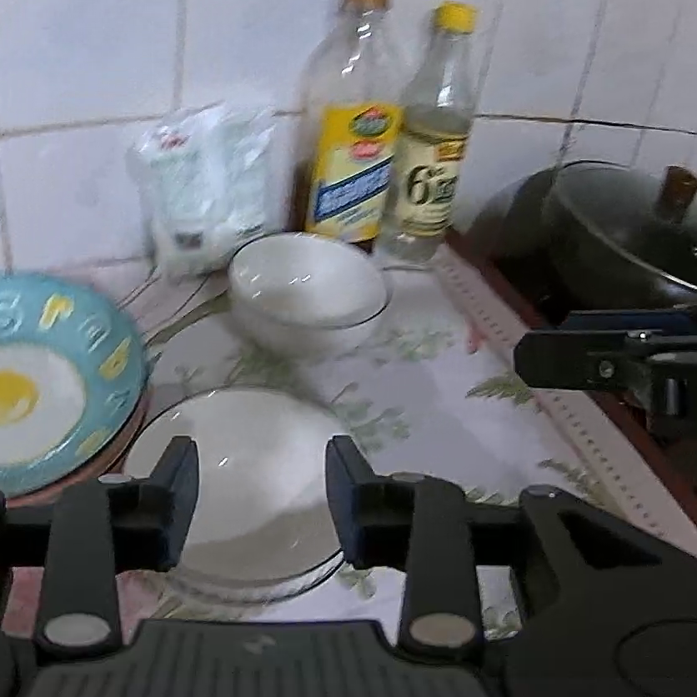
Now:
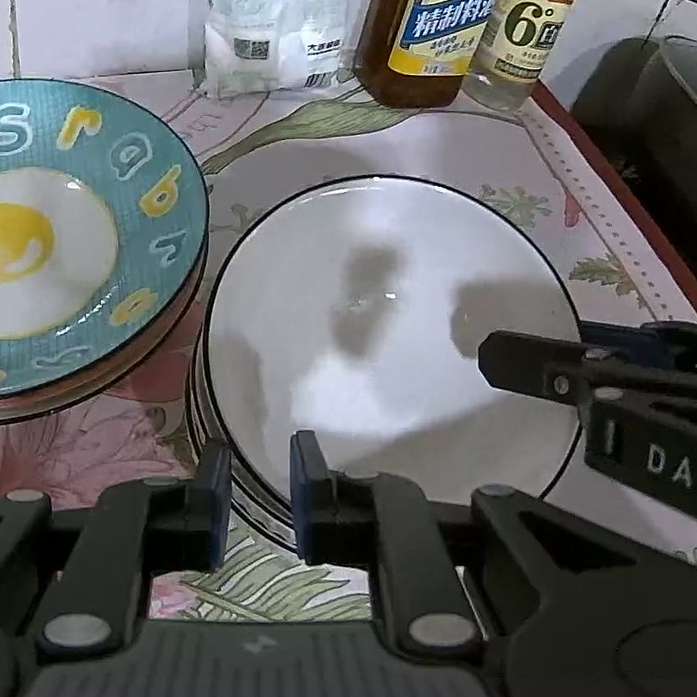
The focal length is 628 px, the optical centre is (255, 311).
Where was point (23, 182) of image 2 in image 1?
[15, 353]
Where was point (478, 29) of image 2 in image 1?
[379, 198]
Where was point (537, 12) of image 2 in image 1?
[429, 174]
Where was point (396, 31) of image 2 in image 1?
[307, 210]
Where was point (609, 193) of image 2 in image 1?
[514, 317]
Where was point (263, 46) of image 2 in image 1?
[197, 237]
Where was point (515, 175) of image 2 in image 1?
[422, 317]
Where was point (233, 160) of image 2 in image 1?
[179, 331]
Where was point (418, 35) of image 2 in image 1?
[324, 212]
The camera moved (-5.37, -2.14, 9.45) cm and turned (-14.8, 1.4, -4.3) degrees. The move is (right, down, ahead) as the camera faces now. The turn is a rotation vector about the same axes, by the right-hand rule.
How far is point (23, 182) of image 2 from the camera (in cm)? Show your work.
Match in image 1: (15, 353)
Lens distortion: too large to triangulate
Estimated depth: about 30.6 cm
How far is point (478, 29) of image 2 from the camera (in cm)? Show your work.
Match in image 1: (379, 198)
Lens distortion: too large to triangulate
Estimated depth: about 40.0 cm
